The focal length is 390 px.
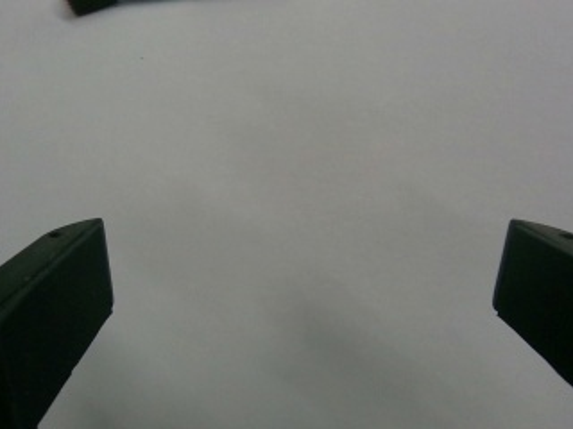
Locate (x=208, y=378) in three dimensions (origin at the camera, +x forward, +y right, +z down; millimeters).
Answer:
(144, -29, 62)

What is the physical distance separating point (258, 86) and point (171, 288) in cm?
11.2

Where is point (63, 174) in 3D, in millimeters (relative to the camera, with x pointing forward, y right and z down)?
(179, -107, -19)

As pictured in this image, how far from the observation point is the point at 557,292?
8.0cm

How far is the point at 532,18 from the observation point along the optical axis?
226 mm

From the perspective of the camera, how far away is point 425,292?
16.0 cm

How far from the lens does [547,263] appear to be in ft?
0.268

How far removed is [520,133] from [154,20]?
0.205 meters

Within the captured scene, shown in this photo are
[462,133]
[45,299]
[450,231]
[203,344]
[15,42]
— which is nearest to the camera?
[45,299]

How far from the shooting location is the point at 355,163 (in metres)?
0.184

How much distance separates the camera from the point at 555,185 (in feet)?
0.596

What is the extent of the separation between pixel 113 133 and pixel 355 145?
0.119m

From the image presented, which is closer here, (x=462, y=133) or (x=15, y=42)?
(x=462, y=133)

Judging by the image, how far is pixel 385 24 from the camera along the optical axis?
223mm

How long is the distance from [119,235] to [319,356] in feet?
0.325

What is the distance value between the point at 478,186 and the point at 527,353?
7.1cm

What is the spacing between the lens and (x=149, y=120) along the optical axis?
192 millimetres

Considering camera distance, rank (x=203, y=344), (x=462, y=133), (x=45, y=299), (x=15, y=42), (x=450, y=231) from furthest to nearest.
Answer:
1. (x=15, y=42)
2. (x=462, y=133)
3. (x=450, y=231)
4. (x=203, y=344)
5. (x=45, y=299)

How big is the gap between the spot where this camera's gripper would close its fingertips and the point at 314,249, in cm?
5.5

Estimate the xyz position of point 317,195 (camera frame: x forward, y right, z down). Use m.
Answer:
(0.177, 0.014, -0.008)

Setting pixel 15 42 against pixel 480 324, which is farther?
pixel 15 42

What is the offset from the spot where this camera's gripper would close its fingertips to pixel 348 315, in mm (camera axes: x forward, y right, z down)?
(42, 22, 31)

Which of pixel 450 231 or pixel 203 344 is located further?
pixel 450 231

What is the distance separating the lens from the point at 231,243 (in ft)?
0.546

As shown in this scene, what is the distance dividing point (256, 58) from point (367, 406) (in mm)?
176

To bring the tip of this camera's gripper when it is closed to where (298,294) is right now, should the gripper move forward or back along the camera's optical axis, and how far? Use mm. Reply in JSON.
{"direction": "forward", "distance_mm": 45}

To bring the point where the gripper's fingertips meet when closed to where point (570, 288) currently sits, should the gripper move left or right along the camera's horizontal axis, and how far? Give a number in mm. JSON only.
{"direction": "right", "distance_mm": 52}
